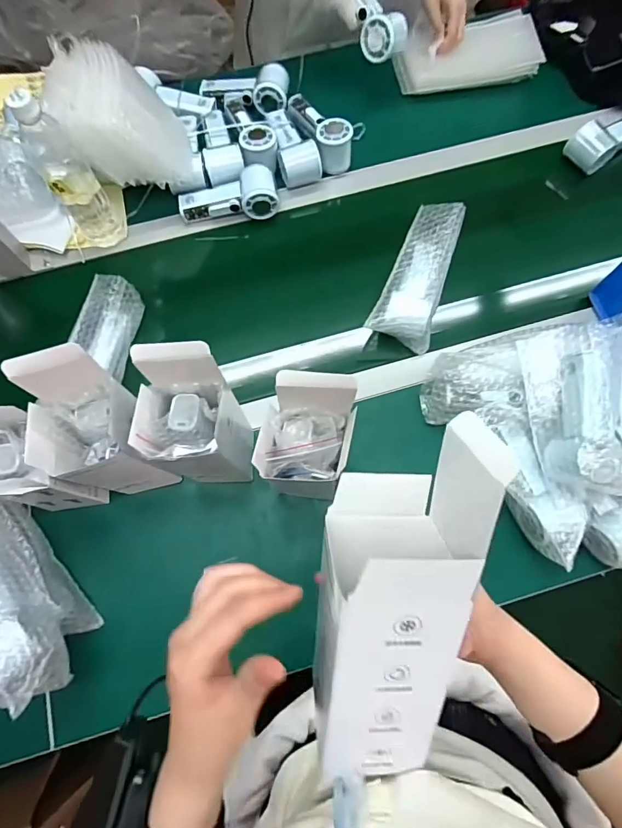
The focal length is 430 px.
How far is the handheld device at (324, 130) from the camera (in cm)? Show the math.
Edges: (298, 93), (345, 173)
Actual span ≈ 15.1 cm
Apparent span = √((345 - 298)² + (173 - 93)²) = 93 px
Distance from the camera = focal length · actual span / apparent span = 430 · 15.1 / 93 = 69.8 cm
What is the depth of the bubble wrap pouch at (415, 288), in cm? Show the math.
Edges: (460, 202), (396, 340)
Actual span ≈ 21.5 cm
Apparent span = √((460 - 396)² + (340 - 202)²) = 152 px
Distance from the camera = focal length · actual span / apparent span = 430 · 21.5 / 152 = 60.8 cm
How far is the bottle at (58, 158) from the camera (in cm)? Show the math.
Edges: (23, 88), (113, 246)
Actual span ≈ 24.9 cm
Apparent span = √((113 - 23)² + (246 - 88)²) = 182 px
Distance from the camera = focal length · actual span / apparent span = 430 · 24.9 / 182 = 58.8 cm
